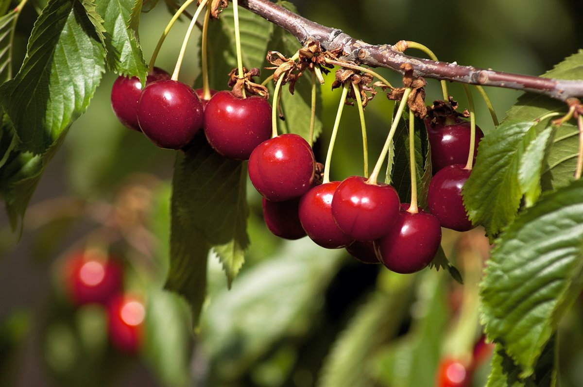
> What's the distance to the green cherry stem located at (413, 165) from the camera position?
The distance from the camera to the green cherry stem located at (413, 165) is 321 millimetres.
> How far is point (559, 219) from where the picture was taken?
Along the camera's viewing axis, point (559, 219) is 301 millimetres out.
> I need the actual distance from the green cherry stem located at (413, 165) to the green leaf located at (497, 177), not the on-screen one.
The Euclidean distance from the green cherry stem located at (413, 165) to the green leaf located at (497, 177) measures 26 millimetres.
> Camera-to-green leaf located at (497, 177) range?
The distance between the lens and the green leaf located at (497, 177) is 316 millimetres.
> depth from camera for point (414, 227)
Along the camera's viewing axis, point (414, 227) is 320 millimetres out.
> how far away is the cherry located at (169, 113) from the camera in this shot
The range from the camera to the cherry located at (169, 113) is 332 millimetres.
